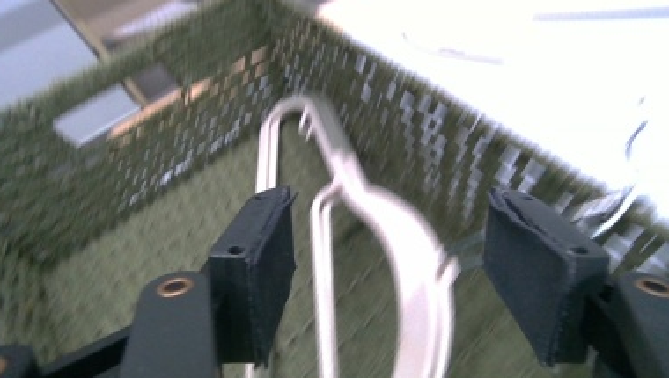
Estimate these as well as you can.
Relative to point [419, 269], how far back does point [389, 275] sit? Reply in plain English. Answer: 8.4cm farther.
Compute the depth of point [243, 299] in camera coordinates. Reply in plain English. Answer: That's 7.2cm.
From where this photo was taken, how far away is point [206, 79]? Reply in plain English. Answer: About 30.8cm.
